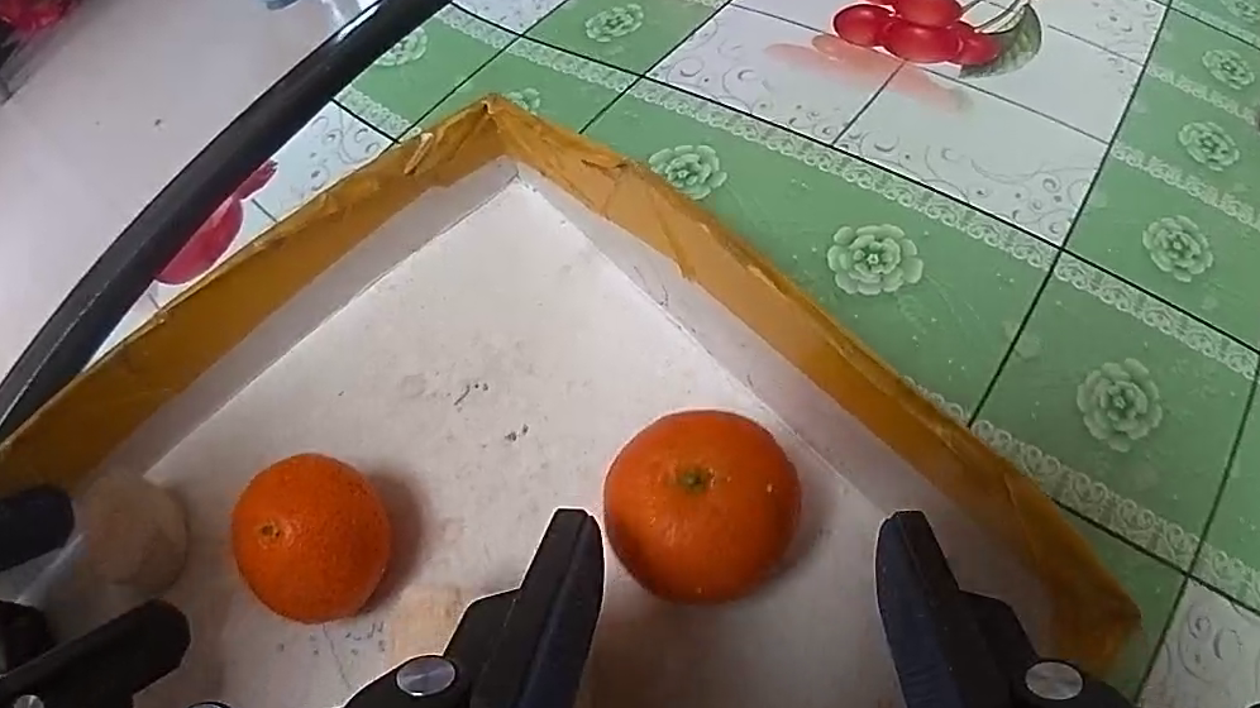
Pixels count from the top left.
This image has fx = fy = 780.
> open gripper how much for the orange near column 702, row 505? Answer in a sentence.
Edge to edge, the orange near column 702, row 505 spans 4 centimetres.
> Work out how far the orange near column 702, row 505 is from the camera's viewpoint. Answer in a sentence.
Relative to the camera, the orange near column 702, row 505 sits at a depth of 13 centimetres.
